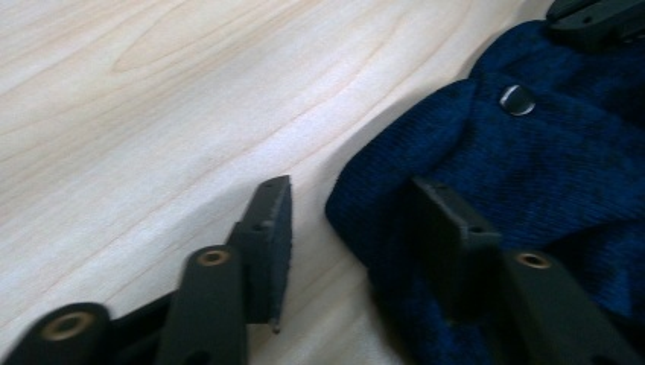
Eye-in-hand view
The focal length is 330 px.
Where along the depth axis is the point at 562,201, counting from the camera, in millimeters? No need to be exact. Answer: 89
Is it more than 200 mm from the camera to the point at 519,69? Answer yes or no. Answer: No
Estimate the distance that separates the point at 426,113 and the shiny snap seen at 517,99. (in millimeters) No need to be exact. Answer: 32
